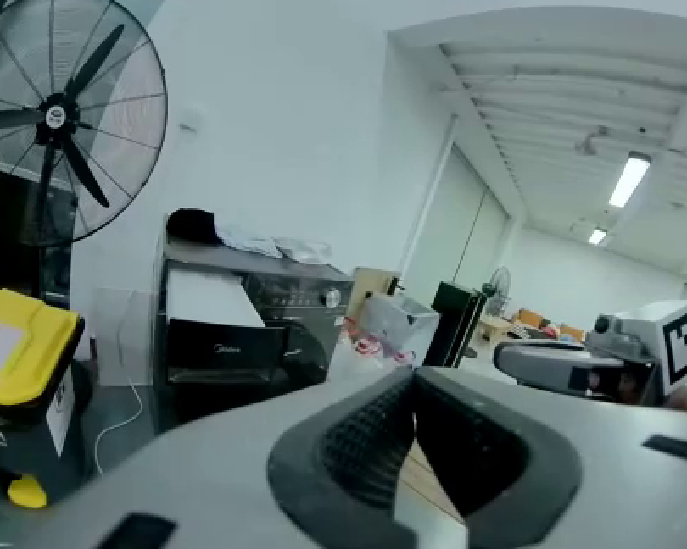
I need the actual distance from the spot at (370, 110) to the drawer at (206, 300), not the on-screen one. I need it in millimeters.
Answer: Straight line: 1624 mm.
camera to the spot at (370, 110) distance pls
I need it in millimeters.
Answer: It's roughly 1556 mm from the lens.
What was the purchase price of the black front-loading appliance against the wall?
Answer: The purchase price of the appliance cannot be determined from the photo.
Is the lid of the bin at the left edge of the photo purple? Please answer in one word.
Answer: No
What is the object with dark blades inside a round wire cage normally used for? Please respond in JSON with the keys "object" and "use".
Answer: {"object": "fan", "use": "circulating air to cool or ventilate a space"}
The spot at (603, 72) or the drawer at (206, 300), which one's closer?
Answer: the drawer at (206, 300)
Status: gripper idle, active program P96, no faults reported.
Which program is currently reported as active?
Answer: The active program is reported as P96.
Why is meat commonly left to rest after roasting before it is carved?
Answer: Resting allows the juices to redistribute and thicken, so that less liquid is lost when the meat is carved.
